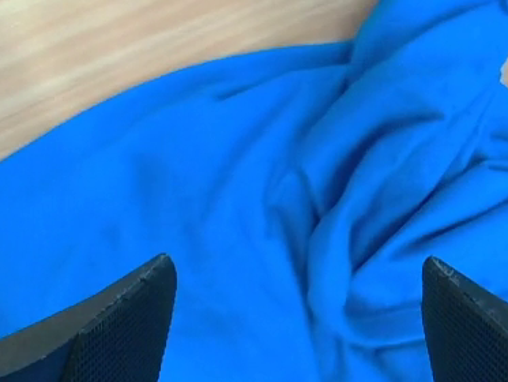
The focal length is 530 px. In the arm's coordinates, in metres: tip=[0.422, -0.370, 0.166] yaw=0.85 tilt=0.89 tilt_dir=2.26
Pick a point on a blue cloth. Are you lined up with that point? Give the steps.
Blue cloth: pixel (264, 183)
Going straight down, the gripper lands at: (248, 241)
Error right in the picture ≈ 0.008 m
Error up in the picture ≈ 0.031 m
Picture right, in the arm's axes = (cos(yaw), sin(yaw)) = (cos(0.85), sin(0.85)) = (0.660, 0.751)
Picture up, in the arm's axes = (-sin(yaw), cos(yaw)) = (-0.751, 0.660)
Move = error right × picture right + error up × picture up = 0.008 × (0.660, 0.751) + 0.031 × (-0.751, 0.660) = (-0.018, 0.026) m
New position = tip + move = (0.422, -0.370) + (-0.018, 0.026) = (0.404, -0.344) m
Distance to move = √((-0.018)² + 0.026²) = 0.032 m
Lined up (within 0.02 m)? 0.032 ≥ 0.02, so no
